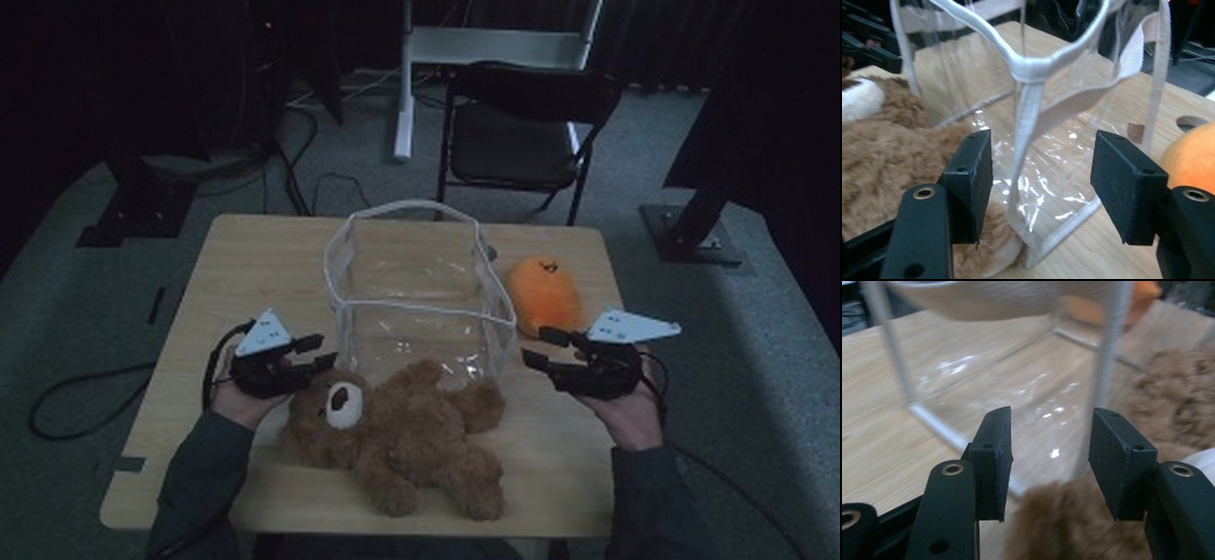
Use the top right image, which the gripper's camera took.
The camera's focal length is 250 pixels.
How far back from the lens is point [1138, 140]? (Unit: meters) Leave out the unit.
0.324

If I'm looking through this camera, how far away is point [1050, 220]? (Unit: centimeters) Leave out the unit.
27.5

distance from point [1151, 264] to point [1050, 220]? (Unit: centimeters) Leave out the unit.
10.2

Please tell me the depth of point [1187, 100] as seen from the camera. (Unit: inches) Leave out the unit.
16.8

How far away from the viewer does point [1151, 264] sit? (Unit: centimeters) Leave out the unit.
24.1

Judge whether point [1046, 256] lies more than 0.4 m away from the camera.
no

